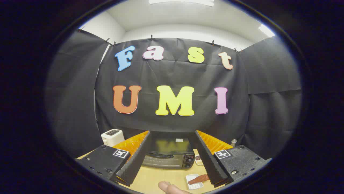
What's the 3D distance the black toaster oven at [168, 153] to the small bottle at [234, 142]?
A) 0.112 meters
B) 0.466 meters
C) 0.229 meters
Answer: B
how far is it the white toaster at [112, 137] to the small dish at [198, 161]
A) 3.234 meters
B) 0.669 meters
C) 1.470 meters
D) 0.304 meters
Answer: B
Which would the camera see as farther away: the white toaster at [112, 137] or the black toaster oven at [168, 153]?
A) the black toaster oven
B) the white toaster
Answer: B
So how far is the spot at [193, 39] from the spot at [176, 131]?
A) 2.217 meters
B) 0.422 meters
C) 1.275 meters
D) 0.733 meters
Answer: C
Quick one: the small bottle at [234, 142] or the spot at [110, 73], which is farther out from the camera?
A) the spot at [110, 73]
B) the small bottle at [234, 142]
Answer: A
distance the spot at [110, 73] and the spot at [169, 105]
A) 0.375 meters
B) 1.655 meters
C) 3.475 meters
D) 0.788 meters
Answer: D
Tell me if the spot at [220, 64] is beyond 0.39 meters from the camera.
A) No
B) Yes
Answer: B
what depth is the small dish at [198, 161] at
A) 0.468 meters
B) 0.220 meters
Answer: A
